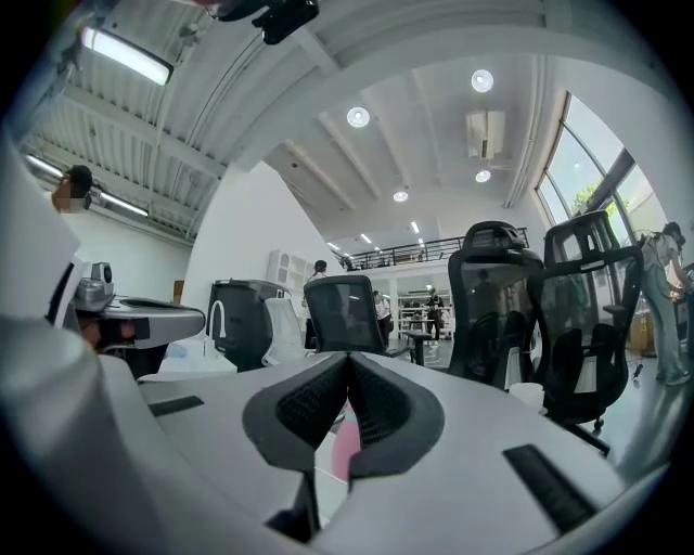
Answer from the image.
What's the distance from my viewpoint to the spot at pixel [454, 240], in feet? Tell me briefly.
Close to 15.0 feet.
Pick the nearer of the spot at pixel [497, 247] and the spot at pixel [330, 136]. Answer in a sentence.
The spot at pixel [497, 247] is nearer.
From where this photo was taken, how far away is the spot at pixel [446, 162], in feet? Tell me briefly.
Close to 12.8 feet.
Estimate the distance between the camera and the spot at pixel [419, 226]. In feet, please. Answer in a sentence.
It's roughly 17.9 feet from the lens.
Taking the spot at pixel [239, 154] as the closer one, how much farther is the spot at pixel [311, 228], in feet? Tell me briefly.
8.3 feet, approximately.
Tell me how far it is between the spot at pixel [330, 136] and the spot at pixel [497, 247]. In feet, please. Answer in a sentence.
They're about 18.2 feet apart.
